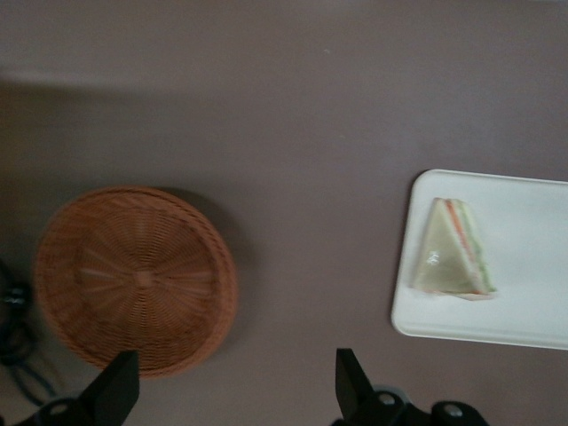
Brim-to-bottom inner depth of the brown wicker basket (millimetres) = 44 mm
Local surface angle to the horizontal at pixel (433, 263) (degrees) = 11°
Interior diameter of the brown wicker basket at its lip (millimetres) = 265 mm
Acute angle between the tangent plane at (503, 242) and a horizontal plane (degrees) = 1°
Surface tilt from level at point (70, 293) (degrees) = 43°
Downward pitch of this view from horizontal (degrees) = 82°
